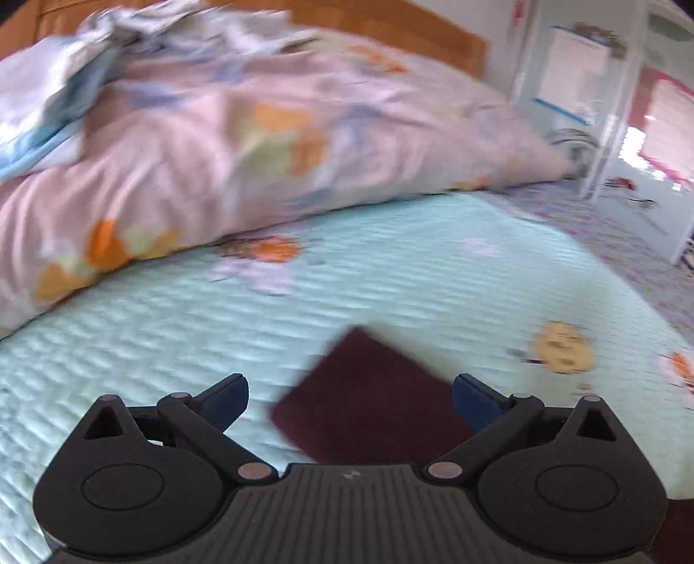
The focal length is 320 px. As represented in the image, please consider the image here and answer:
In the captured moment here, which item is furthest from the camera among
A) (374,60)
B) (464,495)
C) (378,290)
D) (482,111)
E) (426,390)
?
(482,111)

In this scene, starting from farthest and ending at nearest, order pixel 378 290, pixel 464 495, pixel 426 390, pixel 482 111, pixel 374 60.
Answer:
pixel 482 111 > pixel 374 60 > pixel 378 290 > pixel 426 390 > pixel 464 495

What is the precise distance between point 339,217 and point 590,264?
434mm

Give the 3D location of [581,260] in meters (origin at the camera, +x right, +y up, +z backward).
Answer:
(0.390, 0.068, -0.448)

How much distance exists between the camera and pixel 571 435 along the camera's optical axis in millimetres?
63

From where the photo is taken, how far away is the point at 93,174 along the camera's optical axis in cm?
19.0

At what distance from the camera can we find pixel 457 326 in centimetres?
27.0

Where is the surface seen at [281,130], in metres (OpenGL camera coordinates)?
(-0.065, 0.158, -0.268)

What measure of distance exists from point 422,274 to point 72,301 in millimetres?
333

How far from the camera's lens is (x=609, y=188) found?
142.8cm

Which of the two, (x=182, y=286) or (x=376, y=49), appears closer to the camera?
(x=182, y=286)

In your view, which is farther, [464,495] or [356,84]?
[356,84]

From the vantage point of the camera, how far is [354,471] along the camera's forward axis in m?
0.061

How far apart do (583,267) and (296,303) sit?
0.459 m

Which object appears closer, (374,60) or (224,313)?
(224,313)

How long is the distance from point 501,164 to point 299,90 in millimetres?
442

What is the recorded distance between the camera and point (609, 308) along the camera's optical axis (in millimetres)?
355

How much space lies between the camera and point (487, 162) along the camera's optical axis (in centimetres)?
51.1

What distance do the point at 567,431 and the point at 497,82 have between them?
7.234 feet

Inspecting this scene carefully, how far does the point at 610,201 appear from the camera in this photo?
1.451m

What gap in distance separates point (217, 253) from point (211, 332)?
0.324 feet

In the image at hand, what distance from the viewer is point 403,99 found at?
37.5 cm

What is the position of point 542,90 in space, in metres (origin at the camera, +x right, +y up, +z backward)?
(1.237, 1.365, -1.502)
